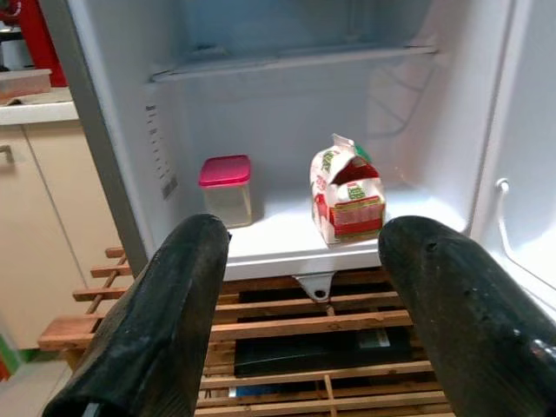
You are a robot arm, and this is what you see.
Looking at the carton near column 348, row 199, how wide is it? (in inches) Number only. 3.0
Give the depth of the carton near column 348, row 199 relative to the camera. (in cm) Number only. 35.4
